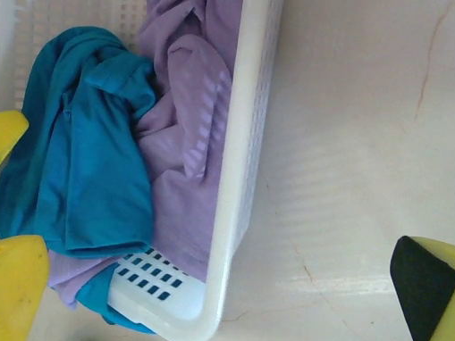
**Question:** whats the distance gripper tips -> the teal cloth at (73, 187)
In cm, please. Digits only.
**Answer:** 20.6

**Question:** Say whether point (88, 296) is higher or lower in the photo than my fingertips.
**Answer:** lower

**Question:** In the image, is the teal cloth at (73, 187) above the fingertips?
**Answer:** yes

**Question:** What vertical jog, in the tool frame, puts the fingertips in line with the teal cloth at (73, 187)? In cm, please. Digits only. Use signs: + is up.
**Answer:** -8.8

